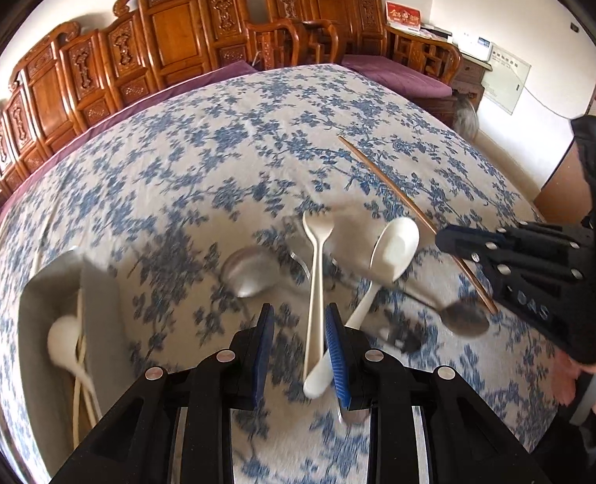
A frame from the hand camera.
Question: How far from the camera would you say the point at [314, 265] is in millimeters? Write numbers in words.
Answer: one hundred sixty-nine millimetres

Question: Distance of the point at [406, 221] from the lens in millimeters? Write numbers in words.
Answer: one hundred eighty-six millimetres

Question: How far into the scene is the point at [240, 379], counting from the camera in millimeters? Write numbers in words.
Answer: seventy millimetres

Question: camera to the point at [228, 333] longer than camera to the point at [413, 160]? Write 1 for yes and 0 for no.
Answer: 0

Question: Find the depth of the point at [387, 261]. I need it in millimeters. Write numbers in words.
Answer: one hundred eighty millimetres

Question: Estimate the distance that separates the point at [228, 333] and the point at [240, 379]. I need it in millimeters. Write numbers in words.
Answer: ninety-five millimetres

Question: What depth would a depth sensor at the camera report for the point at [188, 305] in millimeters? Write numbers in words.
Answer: one hundred seventy millimetres

